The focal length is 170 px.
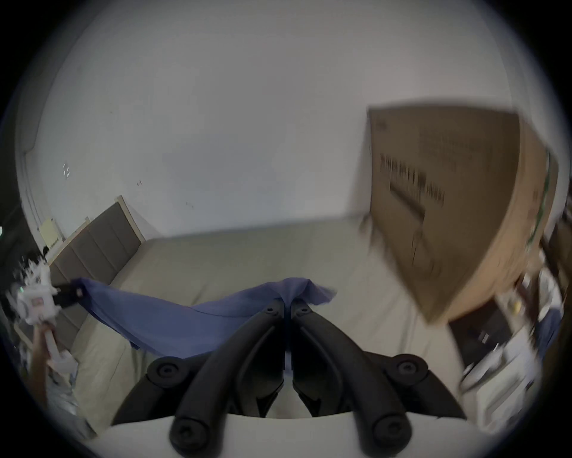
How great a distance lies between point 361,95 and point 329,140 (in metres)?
0.241

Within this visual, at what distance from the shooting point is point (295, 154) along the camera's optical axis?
66.3cm

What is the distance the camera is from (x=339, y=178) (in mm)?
706

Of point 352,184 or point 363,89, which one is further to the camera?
point 352,184

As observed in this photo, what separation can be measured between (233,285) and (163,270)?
41.5cm

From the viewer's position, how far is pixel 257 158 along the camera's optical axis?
0.681m

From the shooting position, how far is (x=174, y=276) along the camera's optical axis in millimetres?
603

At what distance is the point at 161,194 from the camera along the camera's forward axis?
0.799 m

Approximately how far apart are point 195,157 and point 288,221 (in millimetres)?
547

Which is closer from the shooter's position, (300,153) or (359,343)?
(359,343)

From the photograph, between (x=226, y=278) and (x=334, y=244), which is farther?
(x=334, y=244)

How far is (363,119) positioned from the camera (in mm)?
550

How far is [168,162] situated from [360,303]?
101.5 centimetres

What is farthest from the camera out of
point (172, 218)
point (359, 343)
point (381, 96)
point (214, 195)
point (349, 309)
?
point (172, 218)

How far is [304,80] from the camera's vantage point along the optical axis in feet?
1.587

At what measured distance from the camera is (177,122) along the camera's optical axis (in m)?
0.581

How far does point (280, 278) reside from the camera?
0.522 metres

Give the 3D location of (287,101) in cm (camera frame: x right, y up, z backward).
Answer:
(0.7, 49.6, -53.9)

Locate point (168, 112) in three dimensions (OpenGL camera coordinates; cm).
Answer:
(-55.6, 55.3, -54.7)

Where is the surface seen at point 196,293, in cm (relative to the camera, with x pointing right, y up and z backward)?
(-31.2, -22.4, -51.6)

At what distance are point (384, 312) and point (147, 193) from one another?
4.129 feet

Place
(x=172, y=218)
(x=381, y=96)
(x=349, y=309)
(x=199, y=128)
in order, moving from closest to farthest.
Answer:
(x=349, y=309) < (x=381, y=96) < (x=199, y=128) < (x=172, y=218)

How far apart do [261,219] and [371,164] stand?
23.01 inches
